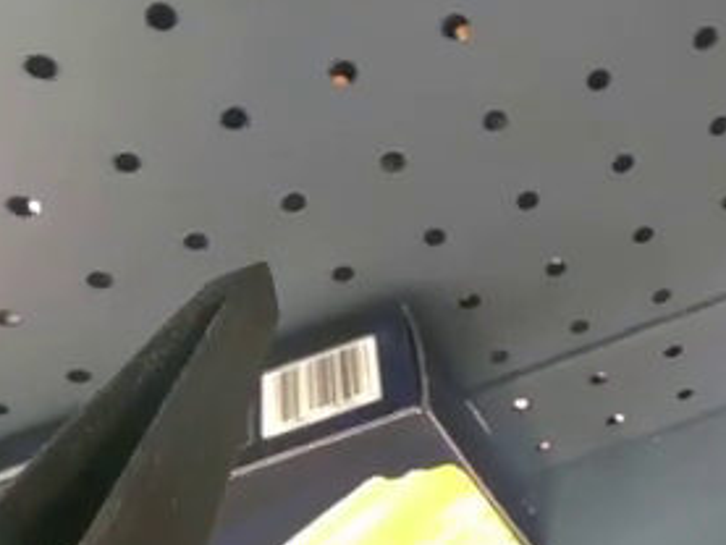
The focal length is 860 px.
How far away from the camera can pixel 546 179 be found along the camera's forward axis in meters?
0.208

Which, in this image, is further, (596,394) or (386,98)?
(596,394)

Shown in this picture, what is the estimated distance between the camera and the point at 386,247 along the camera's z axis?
22.0 cm

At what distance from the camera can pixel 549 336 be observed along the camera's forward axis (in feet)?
0.809

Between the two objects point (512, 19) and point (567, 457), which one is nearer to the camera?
point (512, 19)

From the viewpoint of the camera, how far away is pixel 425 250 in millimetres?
221

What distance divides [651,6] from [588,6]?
1.4cm

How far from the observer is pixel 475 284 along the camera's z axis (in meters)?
0.231

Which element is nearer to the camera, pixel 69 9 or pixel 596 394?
pixel 69 9

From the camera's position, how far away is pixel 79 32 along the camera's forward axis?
0.178 metres

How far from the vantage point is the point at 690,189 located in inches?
8.43

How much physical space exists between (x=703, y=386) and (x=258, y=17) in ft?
0.590

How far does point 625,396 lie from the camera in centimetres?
26.6

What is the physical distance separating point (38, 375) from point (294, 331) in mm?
65

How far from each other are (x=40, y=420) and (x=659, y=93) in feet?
0.600

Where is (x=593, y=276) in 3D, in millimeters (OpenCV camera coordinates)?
(63, 1, 232)

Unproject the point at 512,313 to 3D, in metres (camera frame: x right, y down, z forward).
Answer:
(0.042, 0.011, 0.239)

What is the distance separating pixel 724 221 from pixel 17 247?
6.78 inches

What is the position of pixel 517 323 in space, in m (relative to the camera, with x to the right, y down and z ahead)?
(0.044, 0.015, 0.242)

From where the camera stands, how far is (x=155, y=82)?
0.611 ft

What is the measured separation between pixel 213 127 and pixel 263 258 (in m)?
0.037
